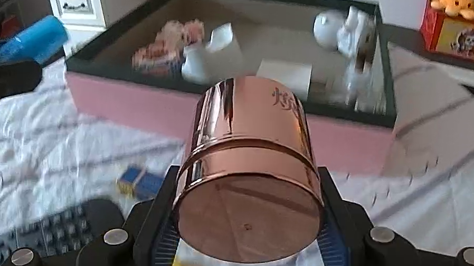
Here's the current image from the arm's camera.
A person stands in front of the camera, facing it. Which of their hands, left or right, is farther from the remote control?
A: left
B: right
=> A
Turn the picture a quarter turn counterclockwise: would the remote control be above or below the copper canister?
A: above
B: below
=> B
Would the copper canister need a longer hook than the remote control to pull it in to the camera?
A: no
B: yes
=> A
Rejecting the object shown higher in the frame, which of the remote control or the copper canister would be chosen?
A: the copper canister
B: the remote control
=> B
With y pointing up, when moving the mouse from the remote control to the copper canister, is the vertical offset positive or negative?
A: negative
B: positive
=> B
